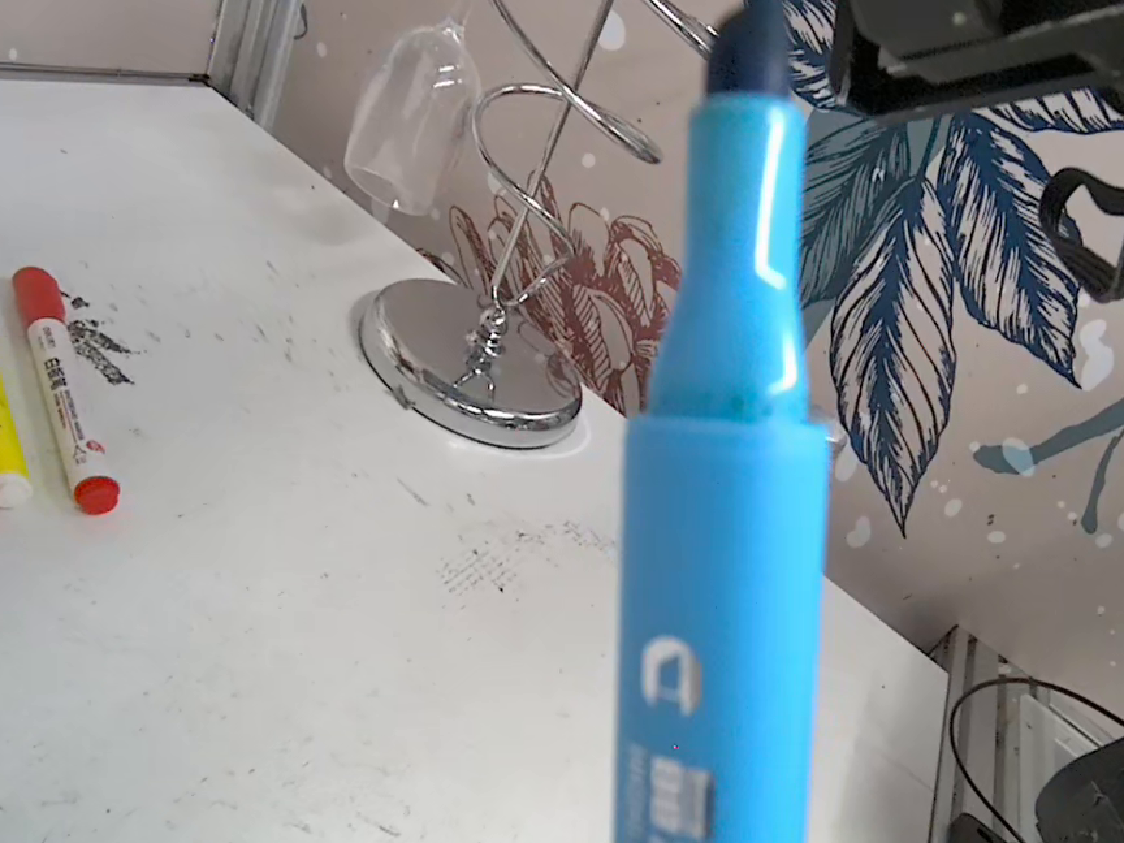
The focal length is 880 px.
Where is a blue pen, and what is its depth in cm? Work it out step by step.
Location: (729, 448)
Edges: (620, 662), (816, 670)
Span in pixels = sqrt((816 - 620)^2 + (670 - 662)^2) = 196 px
Physical span ≈ 1.3 cm
Depth = focal length * physical span / span in pixels = 880 * 1.3 / 196 = 5.8 cm
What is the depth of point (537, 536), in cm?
50.5
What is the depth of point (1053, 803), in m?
0.395
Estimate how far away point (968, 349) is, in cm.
62.2
